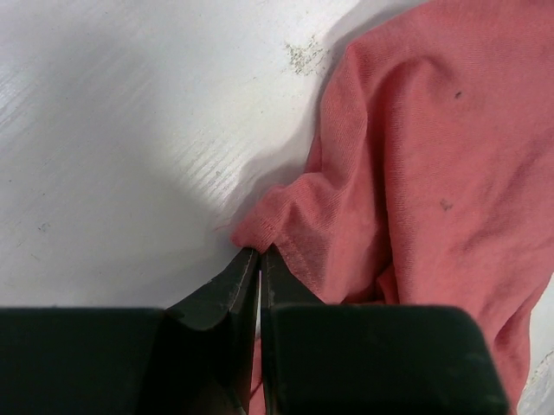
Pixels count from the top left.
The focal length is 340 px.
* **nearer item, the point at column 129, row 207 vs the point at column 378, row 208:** the point at column 129, row 207
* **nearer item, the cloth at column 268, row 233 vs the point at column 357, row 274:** the cloth at column 268, row 233
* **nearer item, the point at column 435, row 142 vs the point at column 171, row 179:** the point at column 171, row 179
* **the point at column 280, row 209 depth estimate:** 13.3 cm
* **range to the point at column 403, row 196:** 14.8 cm
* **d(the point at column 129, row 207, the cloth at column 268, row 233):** 5.2 cm
